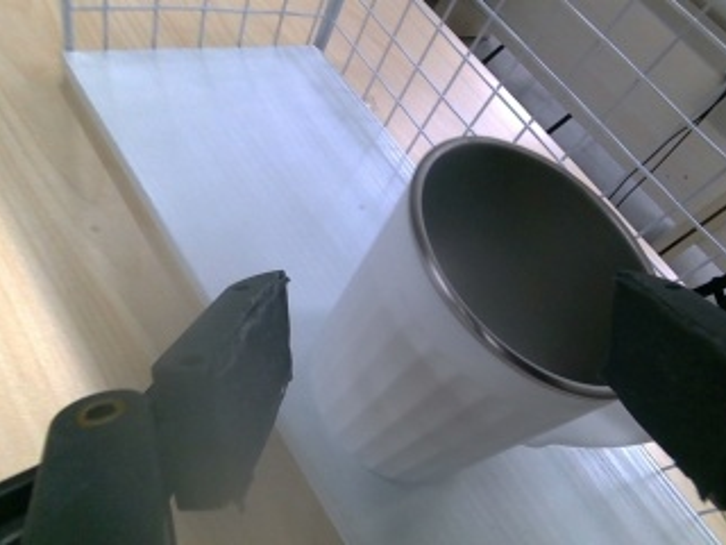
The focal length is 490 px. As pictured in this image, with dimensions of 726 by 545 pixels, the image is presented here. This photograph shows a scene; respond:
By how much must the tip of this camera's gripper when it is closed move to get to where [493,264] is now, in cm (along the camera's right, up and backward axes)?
(3.0, 0.9, -6.9)

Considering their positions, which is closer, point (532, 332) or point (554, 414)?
point (554, 414)

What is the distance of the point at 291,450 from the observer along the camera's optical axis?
0.617 feet

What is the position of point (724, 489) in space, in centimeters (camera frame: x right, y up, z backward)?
(5.2, -3.1, -6.6)

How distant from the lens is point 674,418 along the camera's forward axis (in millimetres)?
75

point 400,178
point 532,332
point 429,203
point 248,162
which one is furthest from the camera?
point 400,178

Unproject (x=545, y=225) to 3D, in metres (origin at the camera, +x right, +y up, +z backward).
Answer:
(0.065, 0.017, -0.171)

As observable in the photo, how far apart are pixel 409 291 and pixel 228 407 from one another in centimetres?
6.0

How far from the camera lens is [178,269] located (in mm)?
223

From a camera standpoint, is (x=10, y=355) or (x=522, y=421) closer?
(x=522, y=421)

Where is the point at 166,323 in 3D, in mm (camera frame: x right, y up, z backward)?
(-79, -21, -206)

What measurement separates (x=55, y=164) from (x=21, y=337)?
8.5cm

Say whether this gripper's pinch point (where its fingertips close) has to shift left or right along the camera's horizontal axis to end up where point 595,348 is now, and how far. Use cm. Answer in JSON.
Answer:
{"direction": "right", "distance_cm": 5.7}

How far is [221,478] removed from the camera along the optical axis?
0.072 meters

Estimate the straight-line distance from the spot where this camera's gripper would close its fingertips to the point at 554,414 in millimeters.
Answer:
40

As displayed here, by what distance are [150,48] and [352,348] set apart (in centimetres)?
23.7

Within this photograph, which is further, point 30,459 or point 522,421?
point 30,459

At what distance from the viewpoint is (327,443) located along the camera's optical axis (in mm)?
184

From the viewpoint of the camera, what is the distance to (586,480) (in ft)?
0.706

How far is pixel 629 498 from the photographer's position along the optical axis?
21.8 centimetres

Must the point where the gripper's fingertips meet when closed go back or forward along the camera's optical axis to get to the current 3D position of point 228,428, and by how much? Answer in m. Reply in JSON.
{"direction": "back", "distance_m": 0.040}

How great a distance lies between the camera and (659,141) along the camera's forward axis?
1.473 metres

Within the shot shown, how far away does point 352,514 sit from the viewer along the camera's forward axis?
0.572ft

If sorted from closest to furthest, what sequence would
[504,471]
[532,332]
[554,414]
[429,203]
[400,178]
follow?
[554,414] → [429,203] → [532,332] → [504,471] → [400,178]

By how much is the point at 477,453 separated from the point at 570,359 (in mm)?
44

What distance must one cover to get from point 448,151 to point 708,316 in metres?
0.084

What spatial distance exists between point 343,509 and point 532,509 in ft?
0.267
